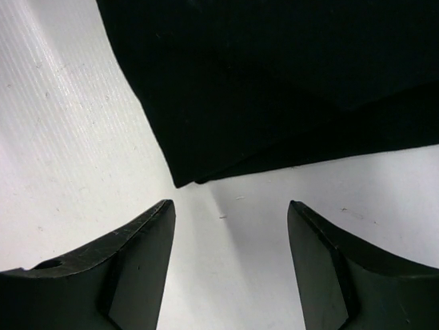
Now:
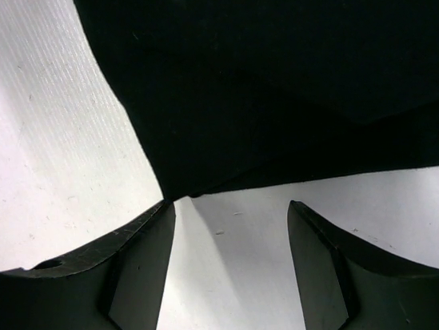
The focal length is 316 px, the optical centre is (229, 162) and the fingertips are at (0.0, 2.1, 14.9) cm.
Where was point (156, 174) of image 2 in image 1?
[168, 161]
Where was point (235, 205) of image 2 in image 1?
[238, 190]
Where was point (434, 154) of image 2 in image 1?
[408, 138]
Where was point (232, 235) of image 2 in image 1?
[234, 219]
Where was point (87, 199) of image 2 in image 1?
[98, 189]
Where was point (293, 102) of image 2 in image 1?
[289, 94]
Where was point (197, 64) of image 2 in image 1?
[205, 62]
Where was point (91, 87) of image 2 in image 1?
[106, 85]
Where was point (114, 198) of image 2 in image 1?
[124, 187]
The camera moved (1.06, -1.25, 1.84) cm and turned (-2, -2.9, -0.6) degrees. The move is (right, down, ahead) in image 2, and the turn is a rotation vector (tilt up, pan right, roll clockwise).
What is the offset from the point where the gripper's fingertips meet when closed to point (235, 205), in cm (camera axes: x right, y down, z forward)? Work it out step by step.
In image 1: (238, 190)
Lens distortion: small
With the camera's turn undone = (238, 190) rotated by (2, 2.9, 0.6) degrees = (254, 179)
Shift in y = 179 - 205 = -26 px
Pixels from centre = 179 - 162 = 17 px
Depth = (focal length * move down - pixels from centre * move ahead) / shift = (316 * (-1.25) - 17 * 1.84) / (-26) = (-395 - 31.28) / (-26) = -426.28 / (-26) = 16.4 cm
Right of the camera = (x - centre x) * depth / focal length = (235 - 229) * 16.4 / 316 = 0.3 cm
Down from the camera = (y - centre y) * depth / focal length = (205 - 162) * 16.4 / 316 = 2.2 cm
From the fingertips = (right, down, depth) - fingertips = (0.3, 2.2, 16.4) - (0.0, 2.1, 14.9) = (0.3, 0.1, 1.5) cm
Between the fingers? maybe
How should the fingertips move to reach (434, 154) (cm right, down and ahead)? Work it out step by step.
In image 1: (408, 138)
Lens distortion: small
With the camera's turn undone = (408, 138) rotated by (2, 2.9, 0.6) degrees = (431, 128)
Shift in y = 128 - 154 = -26 px
Pixels from centre = 128 - 162 = -34 px
Depth = (focal length * move down - pixels from centre * move ahead) / shift = (316 * (-1.25) - (-34) * 1.84) / (-26) = (-395 - (-62.56)) / (-26) = -332.44 / (-26) = 12.8 cm
Right of the camera = (x - centre x) * depth / focal length = (434 - 229) * 12.8 / 316 = 8.3 cm
Down from the camera = (y - centre y) * depth / focal length = (154 - 162) * 12.8 / 316 = -0.3 cm
From the fingertips = (right, down, depth) - fingertips = (8.3, -0.3, 12.8) - (0.0, 2.1, 14.9) = (8.3, -2.4, -2.1) cm
Between the fingers? no
